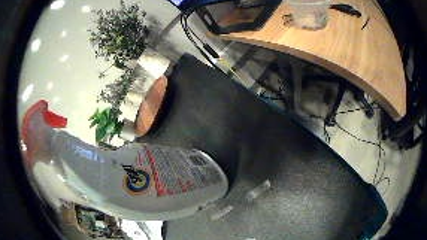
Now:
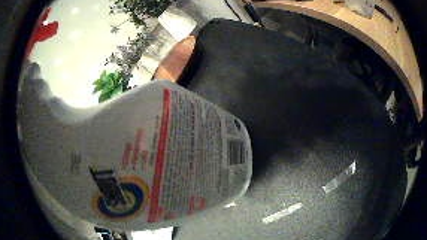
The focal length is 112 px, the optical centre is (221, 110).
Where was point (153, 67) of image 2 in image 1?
[138, 102]
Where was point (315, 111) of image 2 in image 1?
[237, 141]
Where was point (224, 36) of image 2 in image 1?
[189, 76]
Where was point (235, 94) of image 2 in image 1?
[192, 129]
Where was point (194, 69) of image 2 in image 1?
[169, 106]
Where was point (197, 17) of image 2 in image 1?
[172, 52]
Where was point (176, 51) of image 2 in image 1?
[155, 88]
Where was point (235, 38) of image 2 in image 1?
[195, 78]
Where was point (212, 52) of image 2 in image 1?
[181, 92]
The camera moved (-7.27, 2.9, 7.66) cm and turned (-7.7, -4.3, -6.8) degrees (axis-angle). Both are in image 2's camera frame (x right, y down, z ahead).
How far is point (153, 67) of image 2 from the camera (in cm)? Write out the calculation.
Same point in image 1: (138, 102)
Lens distortion: too large to triangulate
Depth by eye ≈ 41.5 cm
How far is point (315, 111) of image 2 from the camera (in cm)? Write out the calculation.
Same point in image 1: (237, 141)
Lens distortion: too large to triangulate
Depth by eye ≈ 10.5 cm
